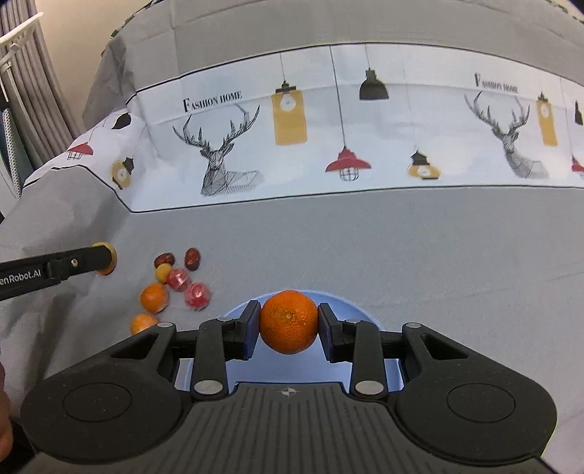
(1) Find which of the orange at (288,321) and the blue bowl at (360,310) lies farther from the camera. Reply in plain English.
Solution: Comparing the orange at (288,321) with the blue bowl at (360,310), the object at greater depth is the blue bowl.
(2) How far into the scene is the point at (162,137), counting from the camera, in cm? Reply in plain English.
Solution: From the viewpoint of this photo, the point at (162,137) is 53.2 centimeters away.
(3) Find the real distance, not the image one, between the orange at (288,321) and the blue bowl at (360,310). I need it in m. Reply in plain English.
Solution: distance from the orange at (288,321) to the blue bowl at (360,310) is roughly 0.154 meters
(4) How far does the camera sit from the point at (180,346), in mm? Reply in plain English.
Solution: The range from the camera to the point at (180,346) is 84 millimeters.
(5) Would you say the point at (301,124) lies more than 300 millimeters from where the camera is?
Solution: yes
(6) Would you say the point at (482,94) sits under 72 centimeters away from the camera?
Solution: yes
